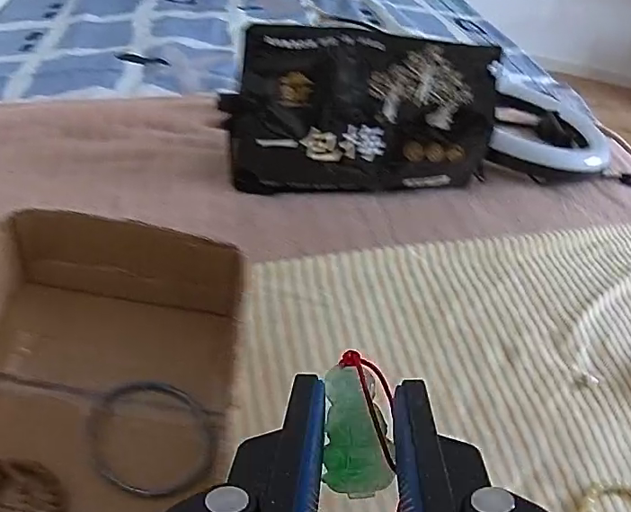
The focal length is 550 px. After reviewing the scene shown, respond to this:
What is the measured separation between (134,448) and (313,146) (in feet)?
0.93

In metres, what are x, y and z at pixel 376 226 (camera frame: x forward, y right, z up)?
(0.467, 0.051, 0.025)

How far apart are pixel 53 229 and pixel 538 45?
1918mm

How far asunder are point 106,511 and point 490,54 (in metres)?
0.46

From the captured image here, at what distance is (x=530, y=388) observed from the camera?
1.157 ft

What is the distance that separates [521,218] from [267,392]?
316 millimetres

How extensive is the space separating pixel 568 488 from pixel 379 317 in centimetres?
17.5

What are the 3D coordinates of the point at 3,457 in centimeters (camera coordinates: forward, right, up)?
(25.7, -17.4, -11.0)

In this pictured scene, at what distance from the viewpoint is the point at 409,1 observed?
3.678 feet

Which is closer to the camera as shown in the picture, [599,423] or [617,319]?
[599,423]

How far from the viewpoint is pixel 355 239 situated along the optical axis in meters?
0.45

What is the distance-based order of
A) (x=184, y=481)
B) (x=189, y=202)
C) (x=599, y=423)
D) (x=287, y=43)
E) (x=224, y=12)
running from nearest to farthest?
1. (x=184, y=481)
2. (x=599, y=423)
3. (x=287, y=43)
4. (x=189, y=202)
5. (x=224, y=12)

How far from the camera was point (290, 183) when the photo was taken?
1.578 feet

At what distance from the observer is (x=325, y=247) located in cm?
43.9

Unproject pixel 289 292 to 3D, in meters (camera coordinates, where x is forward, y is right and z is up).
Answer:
(0.390, -0.018, -0.025)

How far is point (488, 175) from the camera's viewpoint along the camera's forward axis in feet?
1.85

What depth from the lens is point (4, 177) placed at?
442mm

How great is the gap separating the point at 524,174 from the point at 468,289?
228 millimetres

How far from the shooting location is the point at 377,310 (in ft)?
1.28

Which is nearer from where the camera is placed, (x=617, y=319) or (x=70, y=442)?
(x=70, y=442)

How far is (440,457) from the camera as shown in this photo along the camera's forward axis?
0.09 m

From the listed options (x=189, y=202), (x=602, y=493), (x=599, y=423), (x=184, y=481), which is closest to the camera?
(x=184, y=481)

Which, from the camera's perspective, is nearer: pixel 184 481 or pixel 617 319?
pixel 184 481
